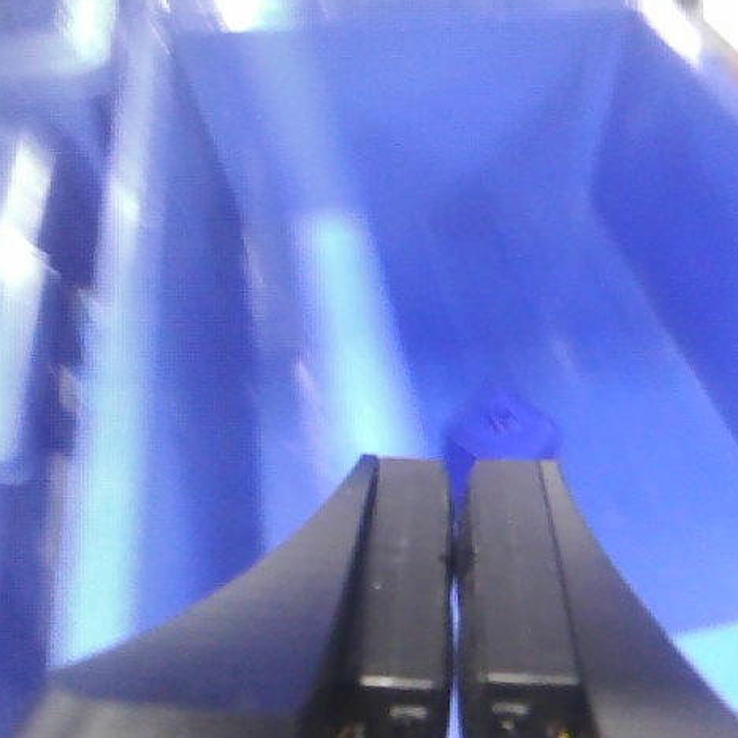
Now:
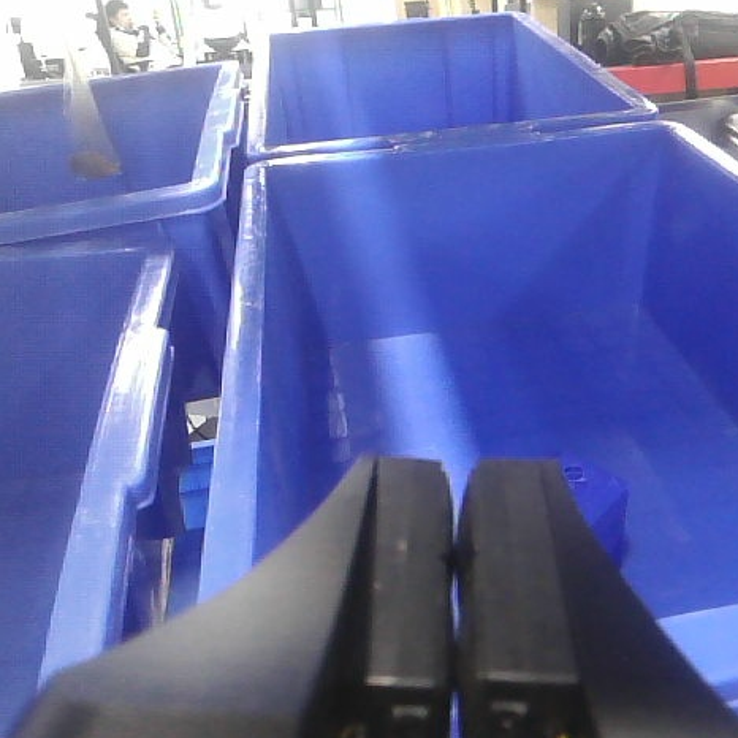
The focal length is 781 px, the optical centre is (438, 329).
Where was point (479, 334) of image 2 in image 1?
[414, 228]
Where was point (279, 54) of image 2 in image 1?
out of view
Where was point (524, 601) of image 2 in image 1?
on the gripper
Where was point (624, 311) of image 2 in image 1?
[571, 208]
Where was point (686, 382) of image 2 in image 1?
[629, 294]
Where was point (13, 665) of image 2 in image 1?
out of view
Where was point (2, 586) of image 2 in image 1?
out of view
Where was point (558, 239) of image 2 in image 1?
[506, 128]
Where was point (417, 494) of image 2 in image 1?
on the gripper
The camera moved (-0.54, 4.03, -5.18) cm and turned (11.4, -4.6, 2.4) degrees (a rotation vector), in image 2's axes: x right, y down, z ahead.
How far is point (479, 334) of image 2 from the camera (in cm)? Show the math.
In image 1: (414, 228)
Lens distortion: small
With the camera's turn undone = (414, 228) rotated by (-11.4, 4.6, -2.4) degrees = (476, 384)
Disparity in y = 384 - 334 = 50 px
Pixels from centre = 384 - 329 = 55 px
Depth = (focal length × move down - pixels from centre × move ahead) / disparity = (781 × 4.03 - 55 × (-5.18)) / 50 = (3147.43 - (-284.9)) / 50 = 3432.33 / 50 = 68.6 cm
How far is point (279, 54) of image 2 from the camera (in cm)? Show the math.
In image 1: out of view, so can't triangulate
Depth ≈ 100.7 cm
